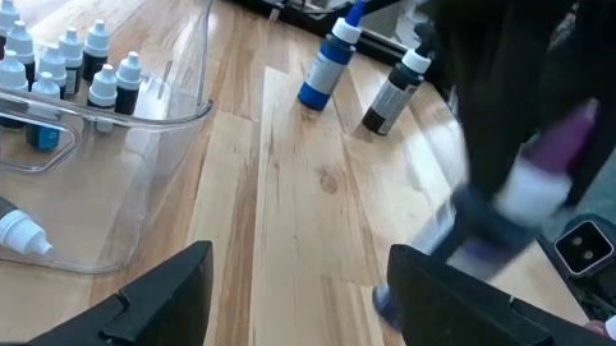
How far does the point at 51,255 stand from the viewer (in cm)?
20.0

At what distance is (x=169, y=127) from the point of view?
14.7 cm

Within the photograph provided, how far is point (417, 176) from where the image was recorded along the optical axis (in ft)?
1.487

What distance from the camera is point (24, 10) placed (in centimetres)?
37.5

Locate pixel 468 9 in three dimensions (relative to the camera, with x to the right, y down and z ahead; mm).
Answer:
(56, -57, 153)

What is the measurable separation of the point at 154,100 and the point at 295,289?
0.680 ft

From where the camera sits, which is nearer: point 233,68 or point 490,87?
point 490,87

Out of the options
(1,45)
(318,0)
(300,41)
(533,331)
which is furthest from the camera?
(318,0)

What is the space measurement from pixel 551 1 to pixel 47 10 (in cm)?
43.3

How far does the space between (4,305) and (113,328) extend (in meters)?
0.161

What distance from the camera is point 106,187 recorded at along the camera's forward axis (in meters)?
0.248

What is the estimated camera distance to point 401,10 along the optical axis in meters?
0.773

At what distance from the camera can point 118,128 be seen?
0.481 ft

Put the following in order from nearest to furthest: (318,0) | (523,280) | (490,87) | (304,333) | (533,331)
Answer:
1. (533,331)
2. (490,87)
3. (304,333)
4. (523,280)
5. (318,0)

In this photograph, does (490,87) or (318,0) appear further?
(318,0)

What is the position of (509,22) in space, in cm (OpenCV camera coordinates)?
(6.4, -4.8, 14.0)

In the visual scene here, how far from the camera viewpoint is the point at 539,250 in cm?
44.2

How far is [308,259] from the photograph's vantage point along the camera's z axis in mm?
282

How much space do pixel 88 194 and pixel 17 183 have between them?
0.040 m

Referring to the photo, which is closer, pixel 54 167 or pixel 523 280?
pixel 54 167

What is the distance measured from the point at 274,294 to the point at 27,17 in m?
0.347

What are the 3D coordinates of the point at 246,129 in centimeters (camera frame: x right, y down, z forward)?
(-5.8, -4.0, 37.9)

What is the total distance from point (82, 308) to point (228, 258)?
8.8cm
